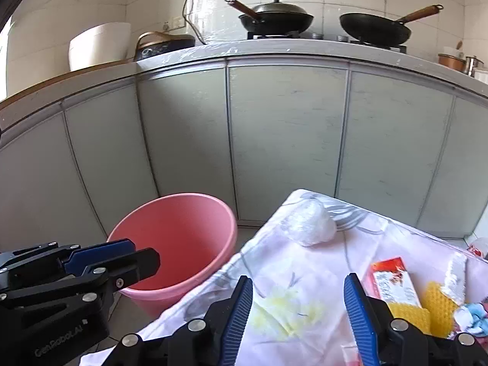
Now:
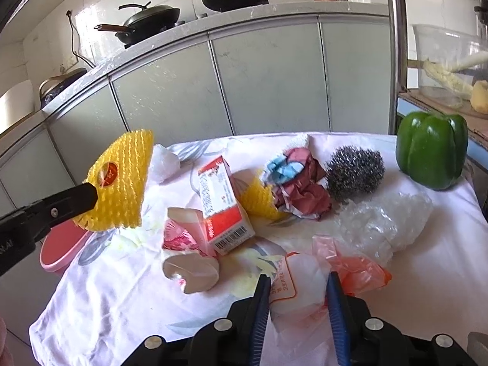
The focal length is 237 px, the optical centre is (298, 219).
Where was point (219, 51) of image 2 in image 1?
[355, 86]
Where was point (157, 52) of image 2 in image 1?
[290, 58]
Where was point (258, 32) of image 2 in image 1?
[398, 82]
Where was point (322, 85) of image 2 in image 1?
[435, 158]
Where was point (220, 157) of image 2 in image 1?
[399, 259]
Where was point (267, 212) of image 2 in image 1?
hidden
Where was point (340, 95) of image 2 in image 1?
[446, 172]
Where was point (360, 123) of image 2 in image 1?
[452, 204]
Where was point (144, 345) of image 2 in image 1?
on the gripper
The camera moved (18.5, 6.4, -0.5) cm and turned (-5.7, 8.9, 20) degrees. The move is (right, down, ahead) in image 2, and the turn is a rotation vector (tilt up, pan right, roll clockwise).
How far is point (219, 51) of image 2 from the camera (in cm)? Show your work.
In image 1: (355, 86)
Lens distortion: too large to triangulate
Depth ≈ 61.5 cm
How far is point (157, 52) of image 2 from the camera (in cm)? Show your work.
In image 1: (290, 58)
Lens distortion: too large to triangulate
Depth ≈ 53.8 cm
